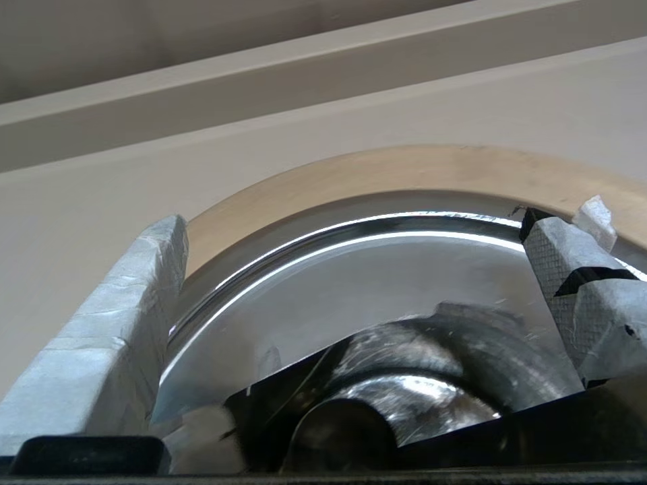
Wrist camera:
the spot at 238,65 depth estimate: 18 cm.
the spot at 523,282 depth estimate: 15 cm.
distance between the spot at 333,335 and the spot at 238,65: 12 cm.
